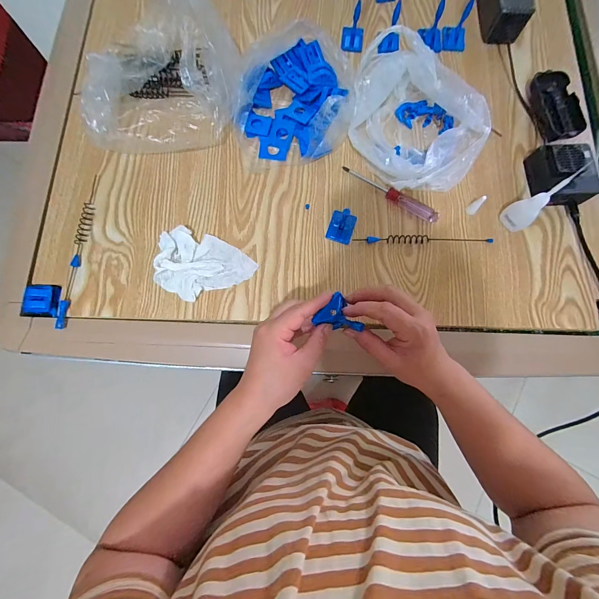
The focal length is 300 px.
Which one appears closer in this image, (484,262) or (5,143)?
(484,262)

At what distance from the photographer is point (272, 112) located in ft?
1.514

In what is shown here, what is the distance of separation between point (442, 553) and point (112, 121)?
0.603 metres

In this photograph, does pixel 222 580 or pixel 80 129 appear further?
pixel 80 129

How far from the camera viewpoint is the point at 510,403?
116.3 centimetres

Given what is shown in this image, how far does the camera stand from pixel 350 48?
1.615 ft

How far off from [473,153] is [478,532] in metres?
0.431

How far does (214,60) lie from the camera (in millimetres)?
405

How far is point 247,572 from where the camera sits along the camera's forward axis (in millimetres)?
199

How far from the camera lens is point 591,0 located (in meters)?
0.527

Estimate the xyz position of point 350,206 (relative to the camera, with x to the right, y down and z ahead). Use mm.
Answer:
(73, -134, 435)

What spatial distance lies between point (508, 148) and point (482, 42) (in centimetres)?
20.1

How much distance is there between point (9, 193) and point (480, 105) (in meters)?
2.059

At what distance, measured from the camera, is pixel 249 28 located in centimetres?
50.6

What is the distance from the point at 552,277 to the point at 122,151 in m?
0.640

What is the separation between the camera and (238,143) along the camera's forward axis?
452 millimetres

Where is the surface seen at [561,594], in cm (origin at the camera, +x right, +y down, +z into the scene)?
(17.5, 19.7, 20.1)

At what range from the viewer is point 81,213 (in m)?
0.423

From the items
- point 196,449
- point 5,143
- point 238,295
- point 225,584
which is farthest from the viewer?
point 5,143

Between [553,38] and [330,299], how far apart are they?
60.0 cm

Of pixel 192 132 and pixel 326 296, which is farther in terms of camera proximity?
pixel 192 132

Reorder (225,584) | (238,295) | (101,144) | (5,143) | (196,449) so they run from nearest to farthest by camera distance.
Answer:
(225,584) < (196,449) < (238,295) < (101,144) < (5,143)

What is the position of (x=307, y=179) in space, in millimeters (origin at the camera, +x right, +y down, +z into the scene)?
(12, -176, 443)
